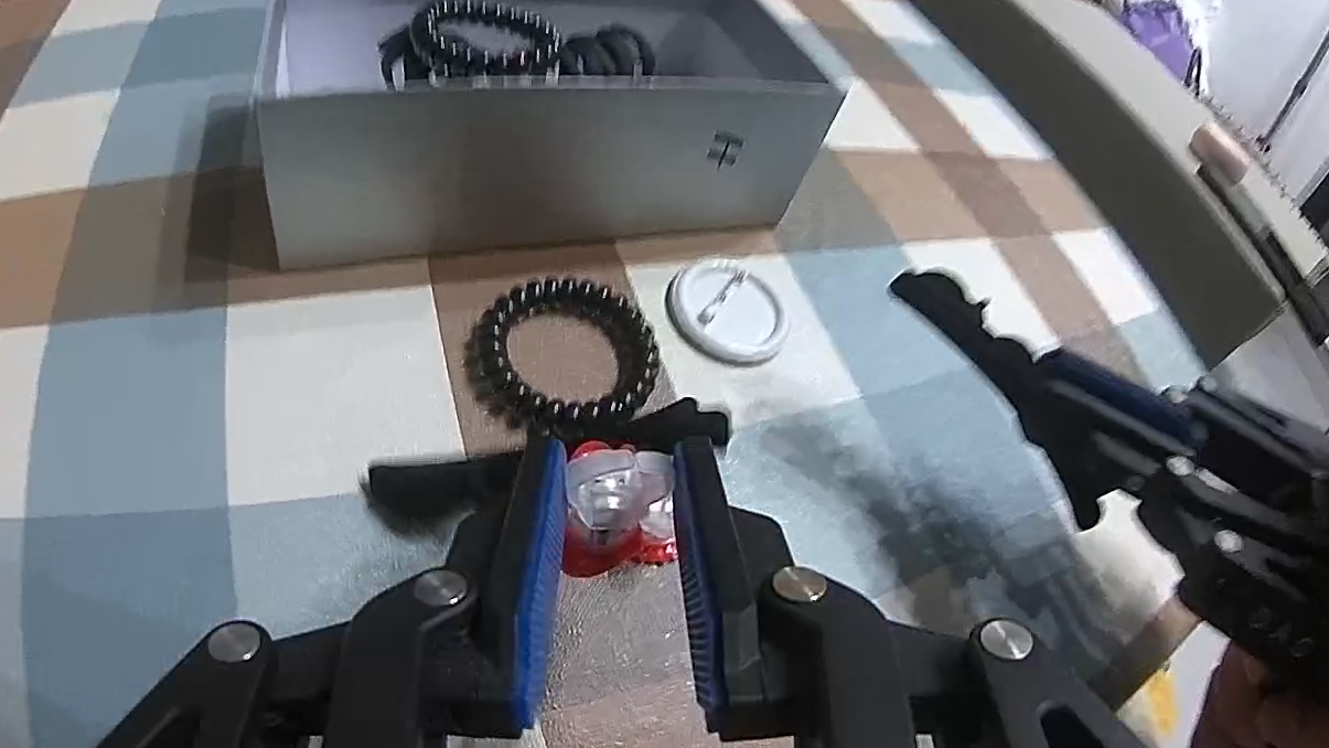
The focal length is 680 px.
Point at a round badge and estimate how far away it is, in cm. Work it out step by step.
Location: (724, 307)
Edge pixels: (674, 276), (780, 347)
Span in pixels = sqrt((780 - 674)**2 + (347 - 276)**2) = 128 px
Real span ~ 4.2 cm
Depth = focal length * real span / span in pixels = 680 * 4.2 / 128 = 22.3 cm
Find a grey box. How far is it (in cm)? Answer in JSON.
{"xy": [374, 172], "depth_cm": 17.4}
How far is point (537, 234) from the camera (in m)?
0.216
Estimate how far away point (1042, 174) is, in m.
0.363
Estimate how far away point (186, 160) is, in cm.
20.9
